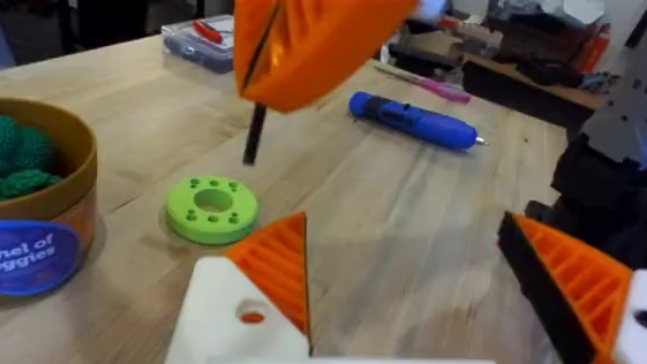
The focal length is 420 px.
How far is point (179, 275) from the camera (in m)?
0.35
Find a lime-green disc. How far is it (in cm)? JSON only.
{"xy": [212, 203], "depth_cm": 42.8}
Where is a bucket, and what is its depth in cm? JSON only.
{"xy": [15, 242], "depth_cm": 26.1}
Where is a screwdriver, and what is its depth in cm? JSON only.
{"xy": [441, 130], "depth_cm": 64.3}
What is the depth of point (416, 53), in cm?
148.3
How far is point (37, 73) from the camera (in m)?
0.58
